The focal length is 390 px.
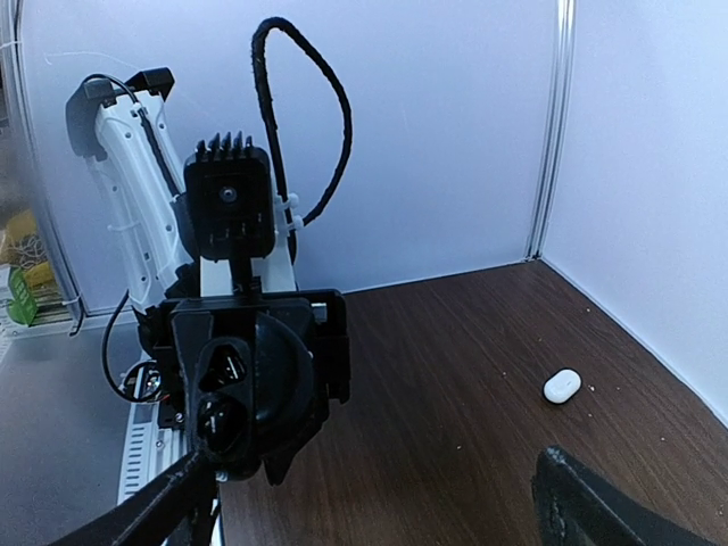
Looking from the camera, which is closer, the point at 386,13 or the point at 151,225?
the point at 151,225

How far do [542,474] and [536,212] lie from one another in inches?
34.05

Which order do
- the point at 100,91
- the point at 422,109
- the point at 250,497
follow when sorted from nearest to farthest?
the point at 100,91
the point at 250,497
the point at 422,109

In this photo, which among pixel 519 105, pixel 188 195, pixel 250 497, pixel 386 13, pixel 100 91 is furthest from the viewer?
pixel 519 105

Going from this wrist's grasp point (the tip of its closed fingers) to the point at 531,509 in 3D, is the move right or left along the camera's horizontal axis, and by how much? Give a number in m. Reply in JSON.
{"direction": "right", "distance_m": 0.179}

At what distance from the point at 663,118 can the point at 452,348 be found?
0.541 metres

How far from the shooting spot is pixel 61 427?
402 millimetres

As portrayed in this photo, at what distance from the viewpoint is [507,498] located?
0.364 metres

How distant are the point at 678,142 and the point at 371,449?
0.666 m

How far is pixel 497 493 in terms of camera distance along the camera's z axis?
371 millimetres

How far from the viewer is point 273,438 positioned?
9.6 centimetres

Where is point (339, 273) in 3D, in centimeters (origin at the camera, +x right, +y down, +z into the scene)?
(-6.0, 0.6, 76.9)

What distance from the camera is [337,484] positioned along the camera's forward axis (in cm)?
38.9

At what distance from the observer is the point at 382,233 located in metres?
0.757

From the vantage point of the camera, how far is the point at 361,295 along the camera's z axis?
71.5 centimetres

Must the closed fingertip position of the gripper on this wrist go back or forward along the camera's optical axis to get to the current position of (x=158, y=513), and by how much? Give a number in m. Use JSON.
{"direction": "back", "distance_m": 0.030}

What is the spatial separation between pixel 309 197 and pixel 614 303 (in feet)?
2.061

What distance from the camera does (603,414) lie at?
1.490 ft

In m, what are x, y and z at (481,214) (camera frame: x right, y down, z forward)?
(0.244, -0.122, 0.812)

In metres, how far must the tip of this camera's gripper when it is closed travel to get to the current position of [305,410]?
0.027

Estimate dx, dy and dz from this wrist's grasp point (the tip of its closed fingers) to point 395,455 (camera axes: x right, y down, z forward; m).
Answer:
(0.029, 0.166, 0.332)

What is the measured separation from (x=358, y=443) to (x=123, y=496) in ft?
0.989

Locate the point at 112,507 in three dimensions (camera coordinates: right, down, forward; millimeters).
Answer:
(-301, 277, 321)

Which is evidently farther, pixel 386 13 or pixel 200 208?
pixel 386 13

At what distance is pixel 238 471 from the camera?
0.322 ft

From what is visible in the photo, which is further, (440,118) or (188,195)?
(440,118)

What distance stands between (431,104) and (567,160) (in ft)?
1.110
